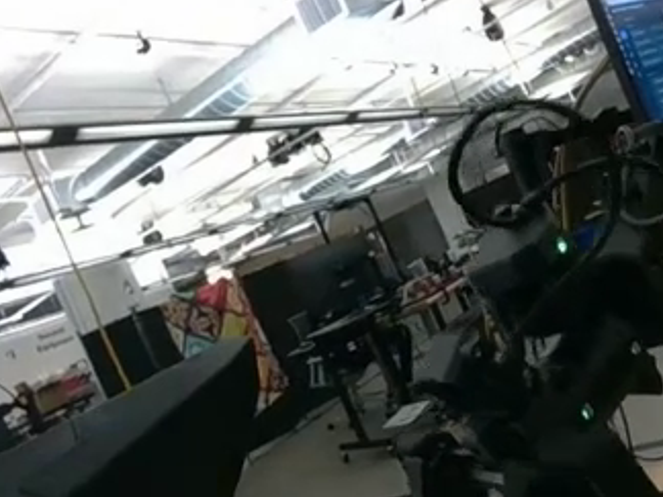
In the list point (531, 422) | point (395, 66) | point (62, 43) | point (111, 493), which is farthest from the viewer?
point (395, 66)

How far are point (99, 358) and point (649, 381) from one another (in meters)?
4.89

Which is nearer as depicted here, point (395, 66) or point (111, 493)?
point (111, 493)

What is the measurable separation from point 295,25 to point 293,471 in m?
3.07

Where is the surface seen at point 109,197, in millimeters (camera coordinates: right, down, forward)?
(-1606, -376, 5120)

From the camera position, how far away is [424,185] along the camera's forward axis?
522.3 centimetres

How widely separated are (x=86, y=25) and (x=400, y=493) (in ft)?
9.80

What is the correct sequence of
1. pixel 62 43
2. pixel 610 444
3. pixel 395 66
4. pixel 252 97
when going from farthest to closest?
pixel 395 66 > pixel 252 97 > pixel 62 43 > pixel 610 444

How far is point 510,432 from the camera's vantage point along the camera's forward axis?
1.159ft

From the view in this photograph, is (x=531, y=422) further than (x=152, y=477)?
Yes

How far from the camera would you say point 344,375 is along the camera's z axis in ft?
15.16

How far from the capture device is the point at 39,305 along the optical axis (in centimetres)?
489.0

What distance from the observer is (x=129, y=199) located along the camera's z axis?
5112 millimetres

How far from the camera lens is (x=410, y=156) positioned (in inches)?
209.30

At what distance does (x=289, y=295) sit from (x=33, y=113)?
6.233 ft

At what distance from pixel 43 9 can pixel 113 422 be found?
12.461 ft

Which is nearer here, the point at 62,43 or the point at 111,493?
the point at 111,493

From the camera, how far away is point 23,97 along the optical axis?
4068mm

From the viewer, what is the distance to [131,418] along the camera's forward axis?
0.258 ft

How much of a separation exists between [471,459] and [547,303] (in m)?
0.10

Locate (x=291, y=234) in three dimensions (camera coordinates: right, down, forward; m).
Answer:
(-0.288, -0.110, 5.203)

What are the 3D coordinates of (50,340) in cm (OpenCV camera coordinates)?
(-192.6, 64.0, 487.2)

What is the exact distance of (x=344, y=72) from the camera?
5098 millimetres
